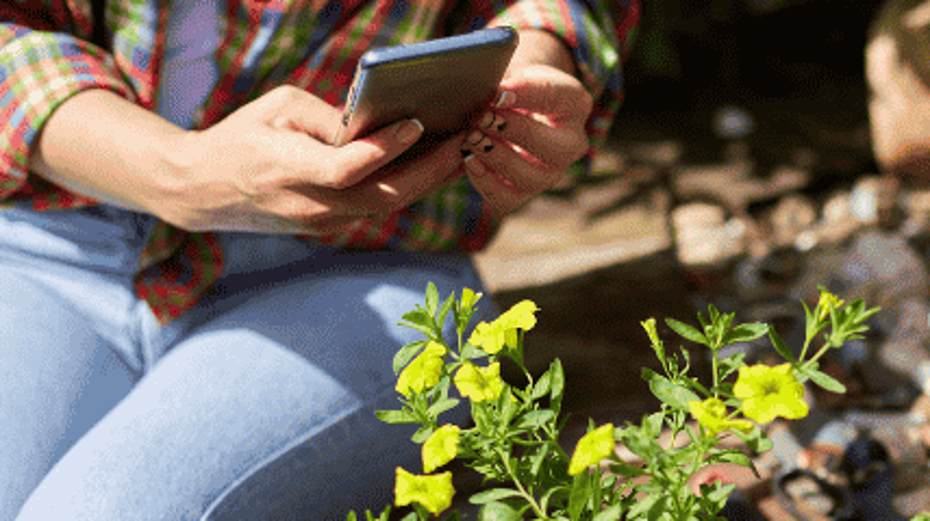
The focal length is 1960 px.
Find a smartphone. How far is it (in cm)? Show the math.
Position in the image: (426, 83)
Endpoints: (340, 120), (518, 44)
Size in pixels = √((518 − 340)² + (120 − 44)²) = 194 px
Actual size ≈ 11.6 cm
Distance from the camera = focal length × actual size ÷ size in pixels = 1960 × 11.6 ÷ 194 = 117.2 cm
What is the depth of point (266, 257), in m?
1.442
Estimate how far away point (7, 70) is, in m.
1.333
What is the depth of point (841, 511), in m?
1.548
